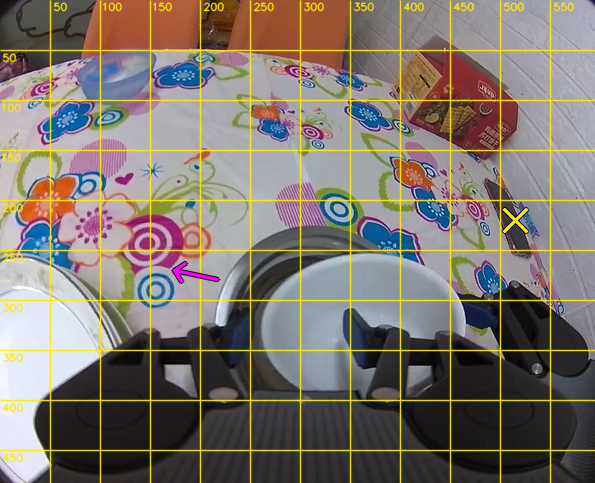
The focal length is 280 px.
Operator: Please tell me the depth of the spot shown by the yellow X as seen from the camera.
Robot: approx. 403 mm
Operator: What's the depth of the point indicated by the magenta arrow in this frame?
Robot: approx. 184 mm
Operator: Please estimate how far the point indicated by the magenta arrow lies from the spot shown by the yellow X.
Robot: approx. 532 mm
